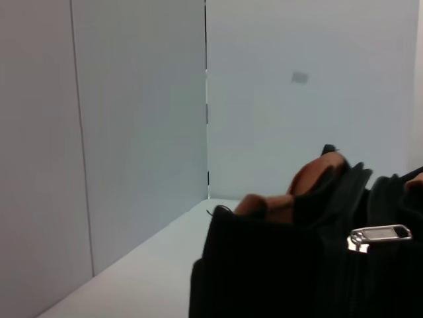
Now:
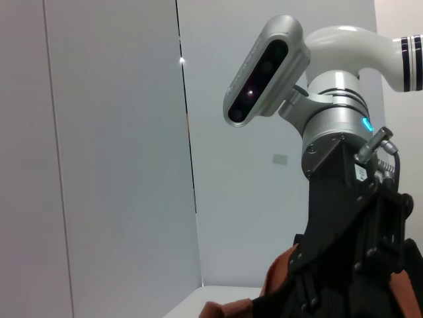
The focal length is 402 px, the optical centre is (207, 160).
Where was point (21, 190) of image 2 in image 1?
[37, 81]
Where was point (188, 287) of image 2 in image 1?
[196, 197]
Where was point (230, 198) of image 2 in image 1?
[244, 114]
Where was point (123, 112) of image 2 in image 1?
[141, 10]
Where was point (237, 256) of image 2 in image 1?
[246, 173]
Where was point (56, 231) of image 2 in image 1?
[72, 128]
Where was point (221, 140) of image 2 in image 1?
[240, 53]
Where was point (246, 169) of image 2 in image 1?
[264, 85]
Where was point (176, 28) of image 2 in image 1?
out of view
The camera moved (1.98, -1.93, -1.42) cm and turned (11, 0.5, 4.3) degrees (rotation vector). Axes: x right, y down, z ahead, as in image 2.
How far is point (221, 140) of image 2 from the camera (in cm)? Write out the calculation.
Match in image 1: (240, 53)
Lens distortion: small
Corrected for the turn = (240, 53) rotated by (-11, -0.5, -4.3) degrees = (230, 131)
Shift in x = 230 − 221 = 9 px, too small to triangulate
Estimated depth ≈ 87.9 cm
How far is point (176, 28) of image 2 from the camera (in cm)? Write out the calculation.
Match in image 1: out of view, so can't triangulate
Estimated depth ≈ 89.2 cm
